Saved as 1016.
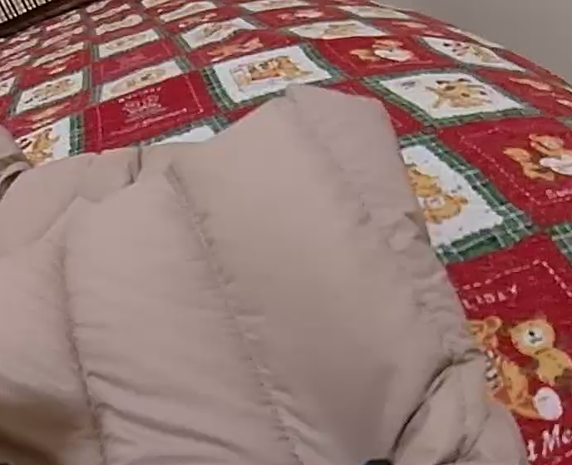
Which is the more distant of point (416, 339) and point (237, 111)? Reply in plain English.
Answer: Point (237, 111), it's more distant.
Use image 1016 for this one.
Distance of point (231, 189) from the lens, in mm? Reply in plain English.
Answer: Roughly 154mm.
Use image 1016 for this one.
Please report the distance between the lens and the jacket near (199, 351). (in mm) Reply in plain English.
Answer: Roughly 119mm.
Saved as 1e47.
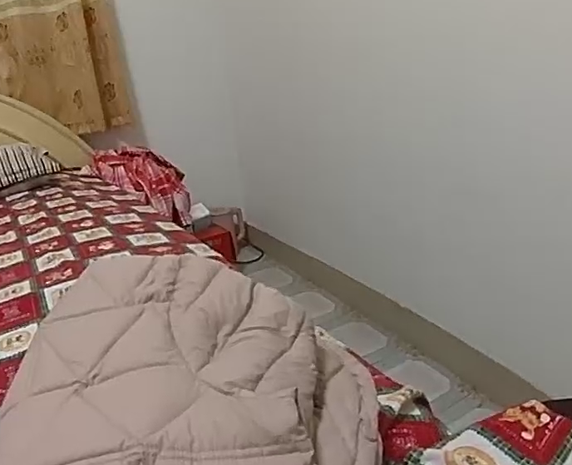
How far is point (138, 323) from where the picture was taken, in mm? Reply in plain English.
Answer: Looks like 366mm.
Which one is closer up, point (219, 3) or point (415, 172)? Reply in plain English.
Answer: Closer: point (415, 172)
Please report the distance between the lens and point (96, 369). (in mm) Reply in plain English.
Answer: The camera is 329mm from point (96, 369).
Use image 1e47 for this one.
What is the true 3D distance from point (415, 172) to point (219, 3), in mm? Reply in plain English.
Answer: About 1172mm, straight-line.
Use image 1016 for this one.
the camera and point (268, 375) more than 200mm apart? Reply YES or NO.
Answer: NO
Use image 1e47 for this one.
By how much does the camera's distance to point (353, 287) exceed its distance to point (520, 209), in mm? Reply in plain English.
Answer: Just about 708mm.
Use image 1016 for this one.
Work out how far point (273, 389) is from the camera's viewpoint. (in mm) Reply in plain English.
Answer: I'd estimate 113mm.
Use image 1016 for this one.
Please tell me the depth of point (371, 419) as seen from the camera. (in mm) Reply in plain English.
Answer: It's roughly 105mm from the lens.
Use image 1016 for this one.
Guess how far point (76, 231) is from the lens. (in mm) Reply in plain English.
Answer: Somewhere near 161mm.
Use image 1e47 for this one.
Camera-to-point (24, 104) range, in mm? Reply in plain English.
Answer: About 1746mm from the camera.
